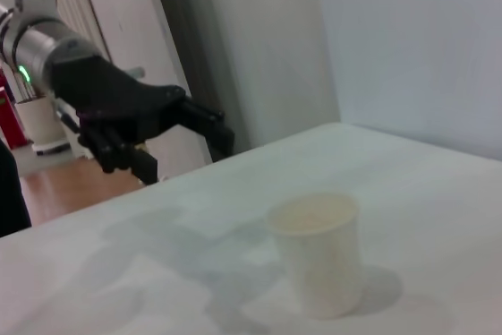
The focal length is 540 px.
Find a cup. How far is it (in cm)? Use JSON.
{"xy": [310, 252], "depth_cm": 38.4}
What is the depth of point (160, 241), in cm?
60.8
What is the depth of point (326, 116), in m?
1.160
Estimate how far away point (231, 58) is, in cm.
150.6
